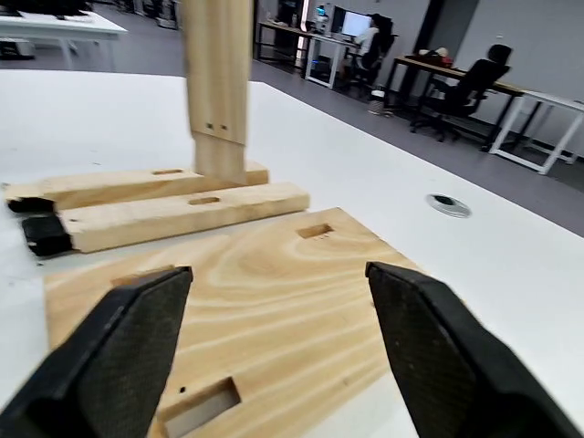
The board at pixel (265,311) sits 6.2 inches from the camera.
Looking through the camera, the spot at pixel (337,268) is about 7.8 inches away.
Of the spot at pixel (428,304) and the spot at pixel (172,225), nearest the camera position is the spot at pixel (428,304).
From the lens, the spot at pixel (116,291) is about 2.7 inches away.
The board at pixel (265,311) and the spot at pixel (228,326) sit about 0.9 inches from each other.
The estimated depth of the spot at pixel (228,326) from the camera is 5.8 inches.
